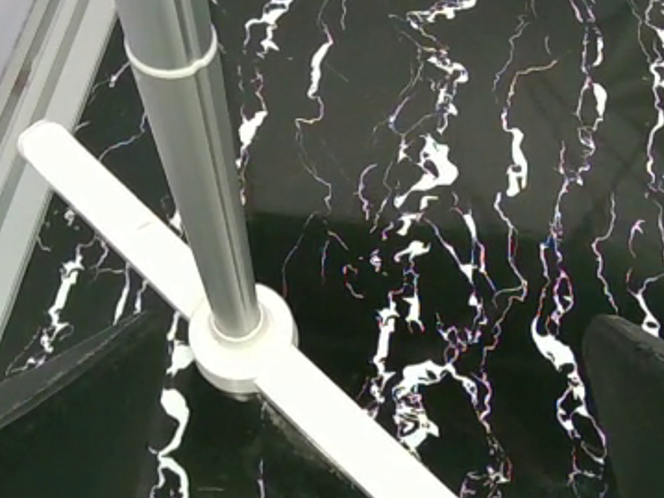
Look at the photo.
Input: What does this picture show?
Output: A grey pole rises from a round white hub with long white arms, over a dark surface with white markings, with dark gripper fingers at the lower edges.
Input: From the camera's point of view, is the point at (52, 348) or the point at (435, 87) farther away?
Output: The point at (435, 87) is the farther one.
Input: Quick one: depth of the rack post seen at (176, 71)? (in m)
Output: 0.188 m.
Input: Find the real distance, not the image one, between the point at (428, 298) and the rack post seen at (176, 71). (in m)
Output: roughly 0.274 m
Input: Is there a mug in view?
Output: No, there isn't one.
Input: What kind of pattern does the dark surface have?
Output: It has irregular white veins running across it, like marble.
Input: What's the depth to the point at (504, 317)? (in m)
Output: 0.427 m.
